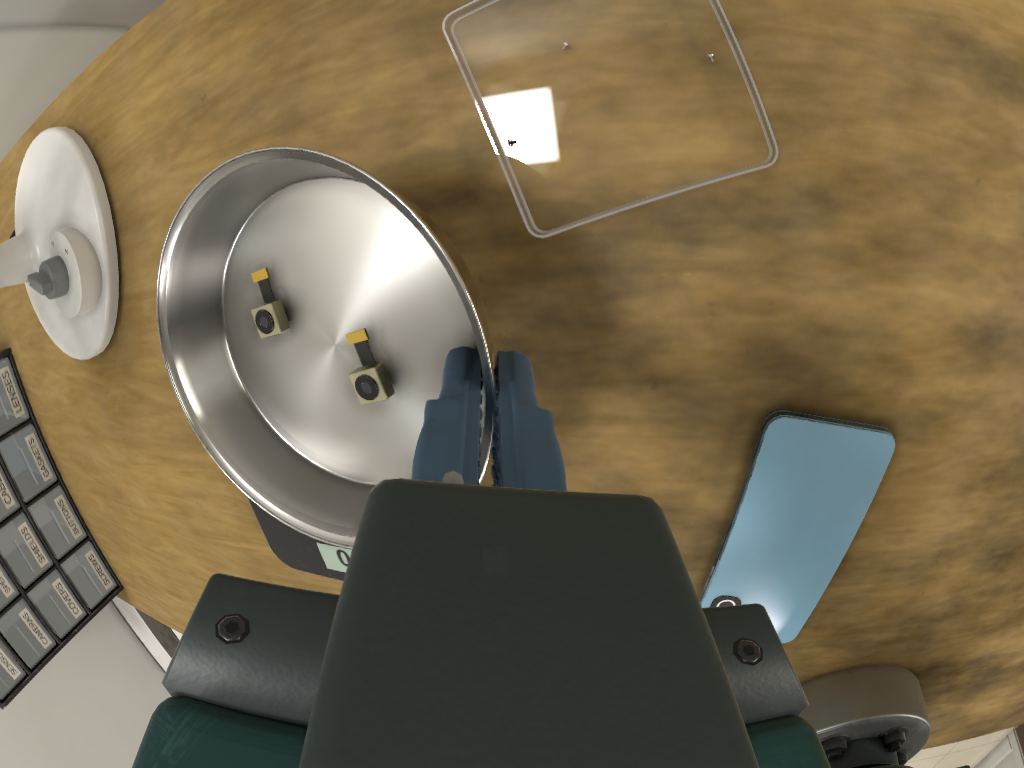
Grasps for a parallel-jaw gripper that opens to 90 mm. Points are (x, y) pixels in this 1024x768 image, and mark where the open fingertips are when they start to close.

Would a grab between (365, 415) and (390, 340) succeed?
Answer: Yes

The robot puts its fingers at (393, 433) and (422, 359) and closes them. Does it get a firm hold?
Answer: No

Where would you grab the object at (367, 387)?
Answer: [[342, 387], [415, 371]]

